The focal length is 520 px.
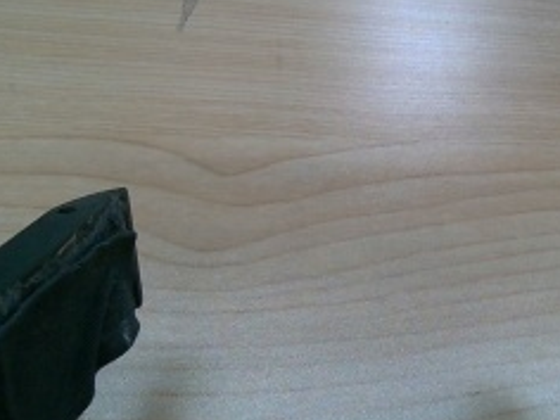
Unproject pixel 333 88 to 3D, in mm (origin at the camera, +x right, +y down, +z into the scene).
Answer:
(18, -40, 169)

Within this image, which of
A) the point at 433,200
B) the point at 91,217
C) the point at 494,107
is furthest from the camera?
the point at 494,107

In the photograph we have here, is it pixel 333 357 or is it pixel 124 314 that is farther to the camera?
pixel 333 357

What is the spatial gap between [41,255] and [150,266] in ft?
0.202

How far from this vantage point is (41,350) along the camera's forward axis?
6.6cm

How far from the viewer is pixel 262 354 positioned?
116 millimetres

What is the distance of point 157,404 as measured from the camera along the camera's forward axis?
10.9cm

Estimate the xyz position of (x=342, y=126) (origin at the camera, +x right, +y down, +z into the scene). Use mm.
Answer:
(20, -26, 159)

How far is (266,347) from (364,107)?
0.085m

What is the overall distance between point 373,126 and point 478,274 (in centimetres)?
5.7

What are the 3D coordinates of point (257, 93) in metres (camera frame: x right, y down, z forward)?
(-0.007, -0.037, 0.167)

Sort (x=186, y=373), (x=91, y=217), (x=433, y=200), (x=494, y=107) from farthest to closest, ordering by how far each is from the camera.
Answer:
(x=494, y=107), (x=433, y=200), (x=186, y=373), (x=91, y=217)

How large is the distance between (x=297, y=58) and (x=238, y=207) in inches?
2.65

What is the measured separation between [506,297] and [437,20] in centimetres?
12.1

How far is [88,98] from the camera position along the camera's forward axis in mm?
164

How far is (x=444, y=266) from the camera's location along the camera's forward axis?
0.423 feet

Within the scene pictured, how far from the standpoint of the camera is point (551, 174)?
0.149 m

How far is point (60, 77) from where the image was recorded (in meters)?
0.170

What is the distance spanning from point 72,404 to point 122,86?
116 mm

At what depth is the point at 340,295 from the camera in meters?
0.124

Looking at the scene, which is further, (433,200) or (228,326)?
(433,200)

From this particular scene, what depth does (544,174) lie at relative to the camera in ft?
0.487

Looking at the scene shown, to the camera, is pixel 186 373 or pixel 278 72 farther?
pixel 278 72
